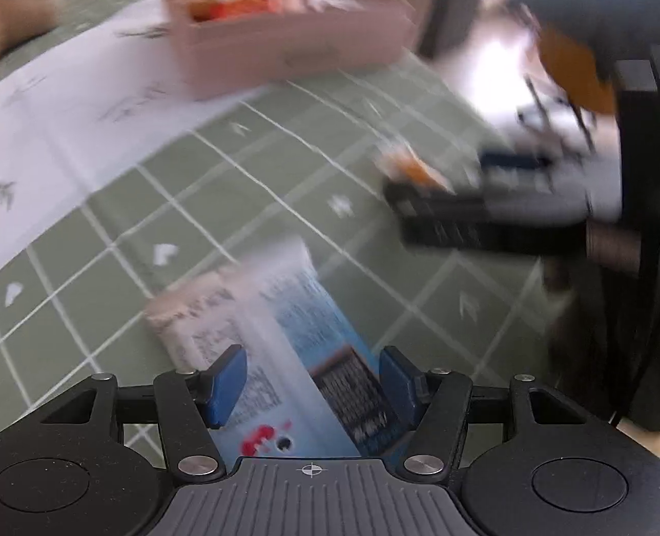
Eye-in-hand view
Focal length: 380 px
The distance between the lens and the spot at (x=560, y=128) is 1.72 meters.
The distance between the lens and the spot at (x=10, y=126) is 0.25 meters.
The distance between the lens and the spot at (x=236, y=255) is 0.21 meters.
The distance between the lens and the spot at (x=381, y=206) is 0.24 meters.
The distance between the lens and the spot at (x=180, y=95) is 0.28 meters.
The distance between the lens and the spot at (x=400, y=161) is 0.25 meters.
